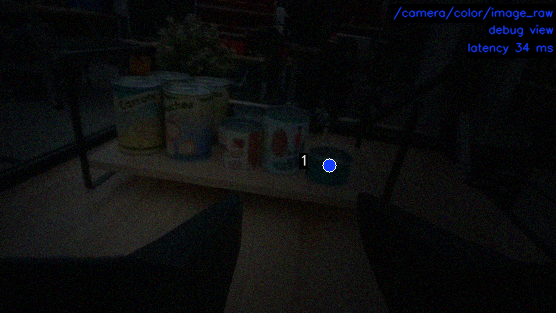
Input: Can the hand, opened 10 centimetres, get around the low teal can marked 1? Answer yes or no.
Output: Yes.
